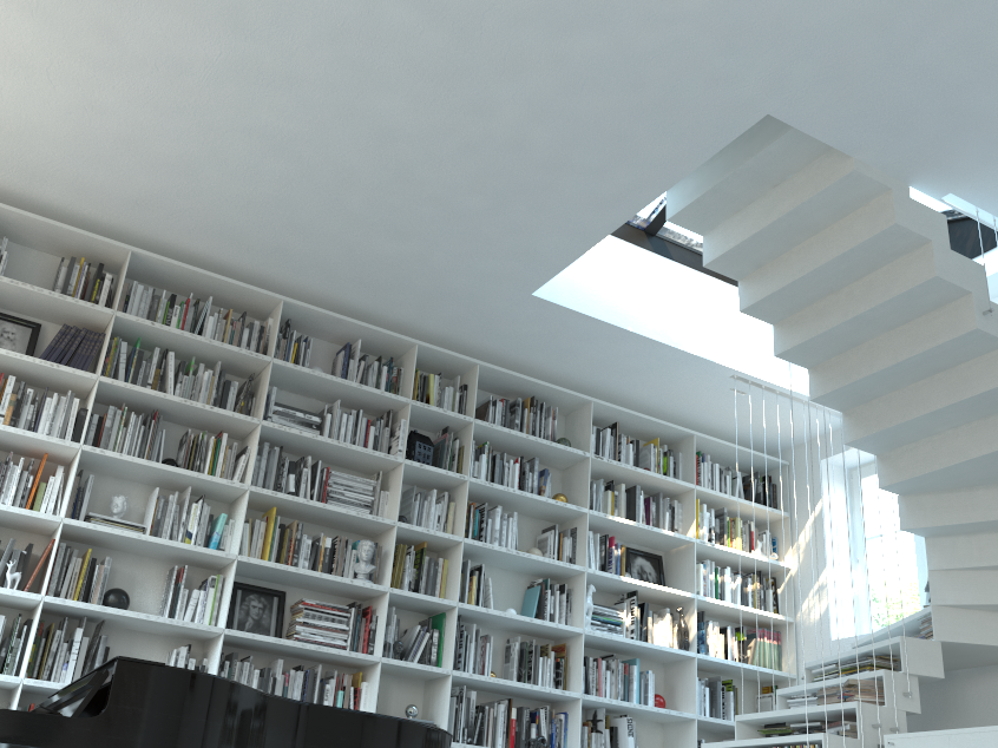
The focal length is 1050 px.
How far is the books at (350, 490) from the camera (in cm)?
584.0
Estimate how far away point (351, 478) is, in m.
5.860
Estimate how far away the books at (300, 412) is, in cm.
584.7
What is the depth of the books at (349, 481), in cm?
586.2
